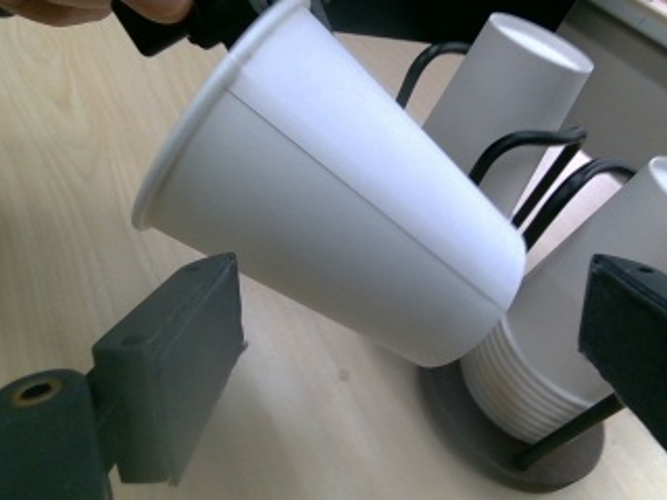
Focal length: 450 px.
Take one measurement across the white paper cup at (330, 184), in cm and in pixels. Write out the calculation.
Real span ≈ 9.0 cm
Opposite edges: (197, 99), (511, 301)
Span in pixels = √((511 − 197)² + (301 − 99)²) = 373 px
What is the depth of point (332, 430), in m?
0.204
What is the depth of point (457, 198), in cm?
11.7
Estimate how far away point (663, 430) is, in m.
0.074
